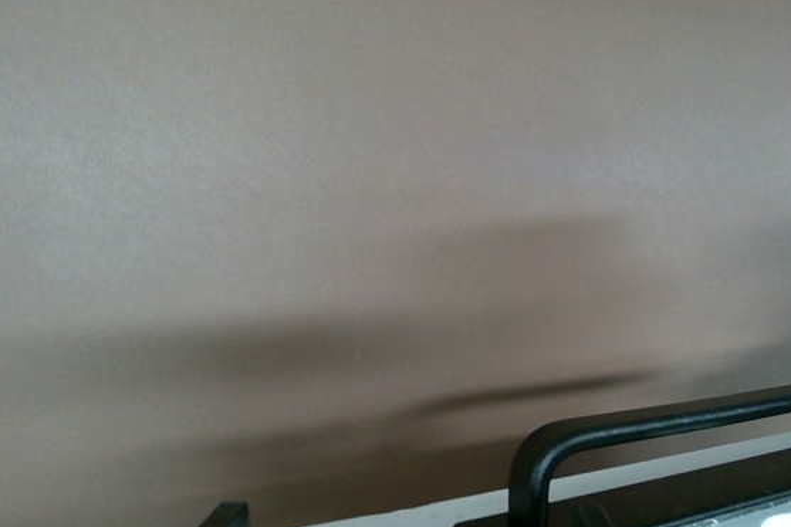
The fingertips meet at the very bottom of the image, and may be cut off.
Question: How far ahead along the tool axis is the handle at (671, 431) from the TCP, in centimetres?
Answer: approximately 2.3 centimetres

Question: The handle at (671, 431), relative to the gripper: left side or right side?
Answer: right

